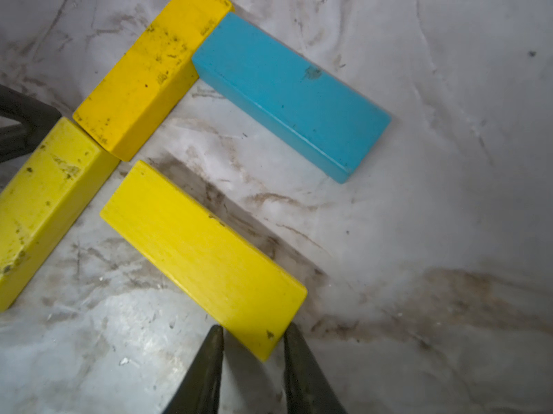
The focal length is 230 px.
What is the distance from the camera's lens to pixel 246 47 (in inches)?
4.15

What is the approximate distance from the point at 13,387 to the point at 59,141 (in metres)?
0.109

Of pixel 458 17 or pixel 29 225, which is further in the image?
pixel 458 17

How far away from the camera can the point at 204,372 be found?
0.222 feet

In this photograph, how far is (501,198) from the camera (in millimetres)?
106

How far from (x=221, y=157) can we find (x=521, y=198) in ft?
0.424

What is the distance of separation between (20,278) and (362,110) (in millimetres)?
170

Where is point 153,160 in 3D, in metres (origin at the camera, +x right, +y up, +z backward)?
(-0.063, 0.022, -0.113)

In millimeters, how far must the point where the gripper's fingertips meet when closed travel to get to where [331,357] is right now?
32

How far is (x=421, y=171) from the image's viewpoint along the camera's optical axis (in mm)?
109

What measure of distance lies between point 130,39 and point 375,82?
0.136m

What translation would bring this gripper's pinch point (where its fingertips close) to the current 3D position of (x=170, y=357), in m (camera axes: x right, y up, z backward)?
(-0.038, -0.011, -0.003)

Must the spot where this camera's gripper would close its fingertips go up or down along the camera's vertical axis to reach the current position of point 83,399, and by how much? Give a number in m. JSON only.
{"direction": "down", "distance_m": 0.030}

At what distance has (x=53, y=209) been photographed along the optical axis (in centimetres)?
9.5

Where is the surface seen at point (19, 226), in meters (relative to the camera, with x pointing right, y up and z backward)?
(-0.117, -0.008, -0.094)

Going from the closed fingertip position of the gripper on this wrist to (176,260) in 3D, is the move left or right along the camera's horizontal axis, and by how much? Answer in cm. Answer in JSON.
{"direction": "left", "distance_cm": 3.2}

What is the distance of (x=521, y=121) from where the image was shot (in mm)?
112

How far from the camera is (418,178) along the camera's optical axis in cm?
10.9

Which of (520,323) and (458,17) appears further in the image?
(458,17)

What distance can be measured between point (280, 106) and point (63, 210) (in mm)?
109

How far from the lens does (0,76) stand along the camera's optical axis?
0.125 m

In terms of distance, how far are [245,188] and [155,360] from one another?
8.2 cm

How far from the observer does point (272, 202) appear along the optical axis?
0.108 metres

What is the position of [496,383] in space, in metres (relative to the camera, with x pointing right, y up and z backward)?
(0.081, -0.061, -0.095)
